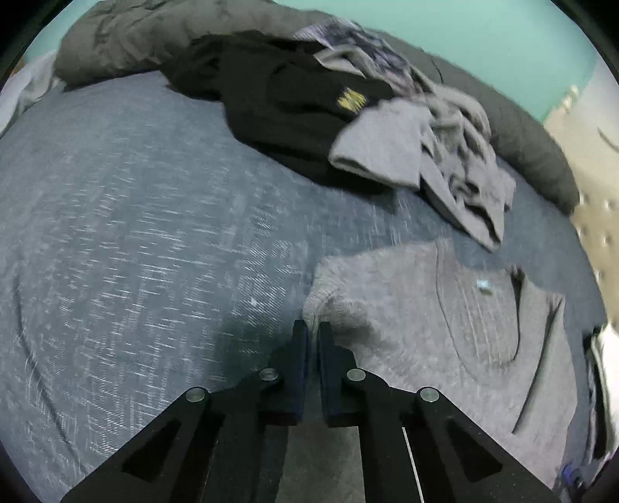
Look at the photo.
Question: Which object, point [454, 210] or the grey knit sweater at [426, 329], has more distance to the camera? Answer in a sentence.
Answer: Checking point [454, 210] against the grey knit sweater at [426, 329], the farther from the camera turns out to be point [454, 210].

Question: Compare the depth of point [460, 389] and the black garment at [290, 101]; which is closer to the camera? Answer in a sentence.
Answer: Of the black garment at [290, 101] and point [460, 389], the one nearer the lens is point [460, 389].

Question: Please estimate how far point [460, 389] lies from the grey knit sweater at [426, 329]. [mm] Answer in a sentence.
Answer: The vector from point [460, 389] to the grey knit sweater at [426, 329] has a length of 62 mm.

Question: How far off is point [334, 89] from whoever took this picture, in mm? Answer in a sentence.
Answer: Along the camera's viewing axis, point [334, 89] is 209 mm out.

